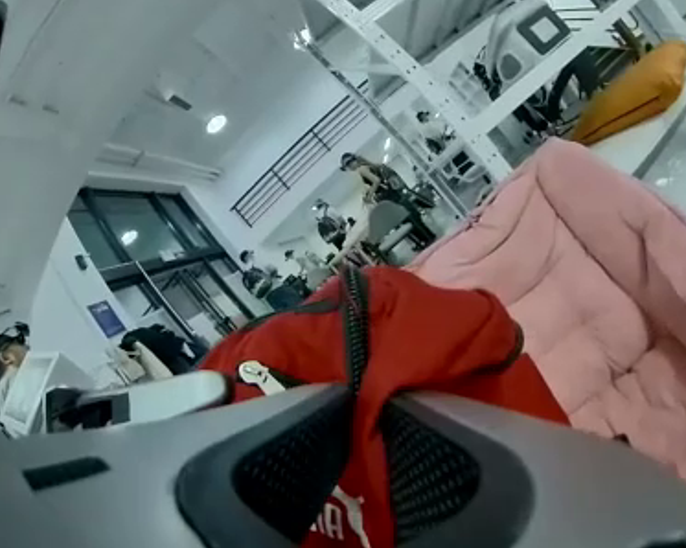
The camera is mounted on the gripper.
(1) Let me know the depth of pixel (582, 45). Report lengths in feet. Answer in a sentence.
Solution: Along the camera's viewing axis, pixel (582, 45) is 1.5 ft out.
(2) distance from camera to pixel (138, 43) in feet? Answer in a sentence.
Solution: The camera is separated from pixel (138, 43) by 3.6 ft.
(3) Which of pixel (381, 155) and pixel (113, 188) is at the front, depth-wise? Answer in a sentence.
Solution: Between pixel (381, 155) and pixel (113, 188), the one that comes first in depth is pixel (113, 188).
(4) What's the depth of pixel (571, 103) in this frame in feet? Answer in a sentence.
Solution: Measured from the camera, pixel (571, 103) is 3.8 ft away.
